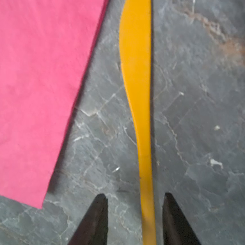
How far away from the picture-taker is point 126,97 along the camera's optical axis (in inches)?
3.63

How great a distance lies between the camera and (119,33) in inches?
3.16

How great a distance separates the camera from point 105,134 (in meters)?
0.10

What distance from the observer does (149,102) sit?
3.55 inches

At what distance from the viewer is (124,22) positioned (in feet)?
0.26

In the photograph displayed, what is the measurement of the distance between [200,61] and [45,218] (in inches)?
4.85

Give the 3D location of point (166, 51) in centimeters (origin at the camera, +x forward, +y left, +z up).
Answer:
(8.2, -2.0, 3.1)

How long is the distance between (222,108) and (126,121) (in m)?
0.05

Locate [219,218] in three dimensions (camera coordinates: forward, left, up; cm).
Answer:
(11.8, -5.9, -5.4)

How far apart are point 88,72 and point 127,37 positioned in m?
0.02

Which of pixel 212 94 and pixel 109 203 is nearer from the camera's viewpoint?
pixel 212 94

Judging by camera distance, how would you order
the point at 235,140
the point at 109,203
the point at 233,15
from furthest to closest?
the point at 109,203 > the point at 235,140 > the point at 233,15

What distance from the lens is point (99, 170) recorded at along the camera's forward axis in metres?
0.11

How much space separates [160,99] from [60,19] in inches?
2.19

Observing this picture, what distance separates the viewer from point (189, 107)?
3.62 inches

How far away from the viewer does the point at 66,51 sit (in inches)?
3.27

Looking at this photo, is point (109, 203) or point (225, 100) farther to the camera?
point (109, 203)

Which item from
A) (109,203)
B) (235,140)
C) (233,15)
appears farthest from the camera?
(109,203)

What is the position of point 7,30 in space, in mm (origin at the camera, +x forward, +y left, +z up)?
(81, 50, 38)

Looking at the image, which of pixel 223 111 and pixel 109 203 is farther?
pixel 109 203

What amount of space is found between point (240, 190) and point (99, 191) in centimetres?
8.1

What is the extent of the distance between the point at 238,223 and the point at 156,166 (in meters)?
0.06

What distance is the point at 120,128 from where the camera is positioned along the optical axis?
0.10m
